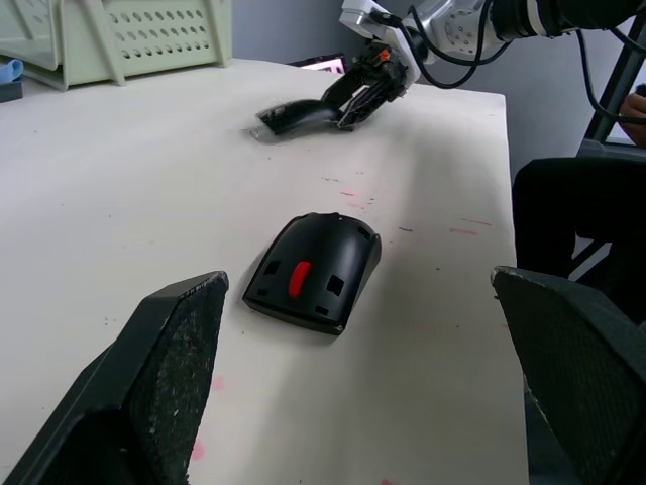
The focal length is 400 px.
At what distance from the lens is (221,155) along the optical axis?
393 millimetres

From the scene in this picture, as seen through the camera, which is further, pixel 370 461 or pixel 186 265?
pixel 186 265

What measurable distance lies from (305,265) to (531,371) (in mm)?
136

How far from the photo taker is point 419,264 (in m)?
0.26

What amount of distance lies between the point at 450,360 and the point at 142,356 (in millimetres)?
163

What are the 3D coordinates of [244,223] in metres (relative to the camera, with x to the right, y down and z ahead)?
(-0.057, -0.014, 0.288)

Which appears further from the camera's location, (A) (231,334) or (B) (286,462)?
(A) (231,334)

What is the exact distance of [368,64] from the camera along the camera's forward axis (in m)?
0.45

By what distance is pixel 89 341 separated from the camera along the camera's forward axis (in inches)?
7.47

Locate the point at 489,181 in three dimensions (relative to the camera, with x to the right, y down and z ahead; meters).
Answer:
(0.156, -0.059, 0.375)

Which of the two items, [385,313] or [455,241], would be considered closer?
[385,313]

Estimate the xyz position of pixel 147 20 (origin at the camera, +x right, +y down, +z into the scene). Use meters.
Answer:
(-0.267, -0.338, 0.595)

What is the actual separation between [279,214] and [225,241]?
0.169 feet

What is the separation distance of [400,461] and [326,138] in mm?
357

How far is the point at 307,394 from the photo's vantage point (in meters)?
0.17

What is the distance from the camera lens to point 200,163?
374 millimetres

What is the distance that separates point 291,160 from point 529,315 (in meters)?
0.33

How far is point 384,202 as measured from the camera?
328 mm

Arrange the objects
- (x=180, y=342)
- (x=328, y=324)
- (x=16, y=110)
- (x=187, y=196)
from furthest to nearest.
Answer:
(x=16, y=110), (x=187, y=196), (x=328, y=324), (x=180, y=342)

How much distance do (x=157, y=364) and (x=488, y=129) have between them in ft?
1.71

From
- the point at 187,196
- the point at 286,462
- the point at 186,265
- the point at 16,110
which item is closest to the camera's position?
the point at 286,462

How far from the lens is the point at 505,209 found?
33.1 centimetres

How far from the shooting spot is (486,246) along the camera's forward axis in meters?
0.28
